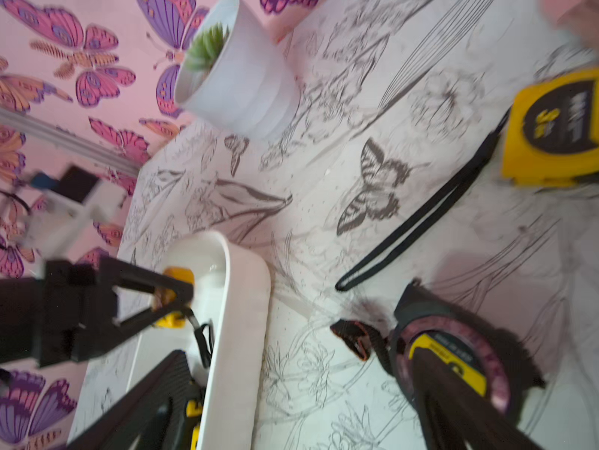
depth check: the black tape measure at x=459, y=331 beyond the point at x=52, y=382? No
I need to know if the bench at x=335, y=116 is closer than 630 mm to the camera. Yes
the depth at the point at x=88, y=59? 50 cm
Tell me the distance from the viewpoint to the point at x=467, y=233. 17 cm
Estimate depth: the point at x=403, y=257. 19 cm
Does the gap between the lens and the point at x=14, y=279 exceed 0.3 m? No
